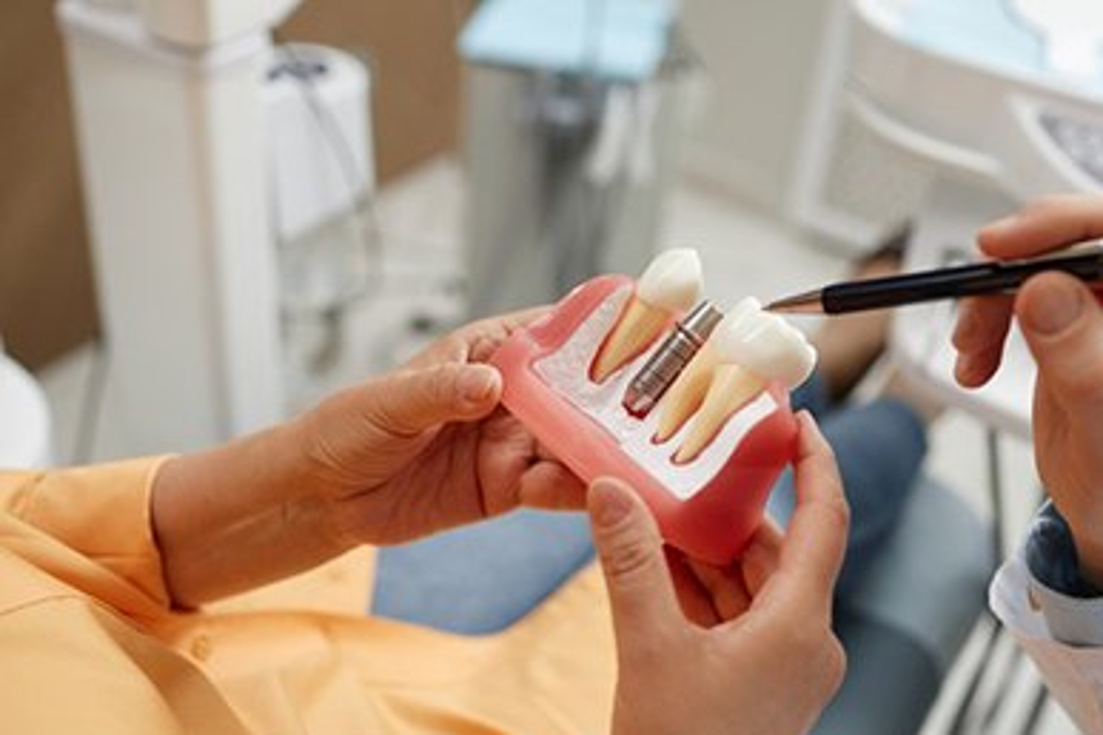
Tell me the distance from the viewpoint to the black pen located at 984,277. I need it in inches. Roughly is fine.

23

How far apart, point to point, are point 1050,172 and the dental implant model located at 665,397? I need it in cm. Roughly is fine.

32

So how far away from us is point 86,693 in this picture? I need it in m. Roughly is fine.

0.66

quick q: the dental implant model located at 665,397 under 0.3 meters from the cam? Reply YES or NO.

NO

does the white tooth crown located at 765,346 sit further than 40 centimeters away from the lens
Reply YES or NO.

YES

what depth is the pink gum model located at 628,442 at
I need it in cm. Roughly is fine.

67

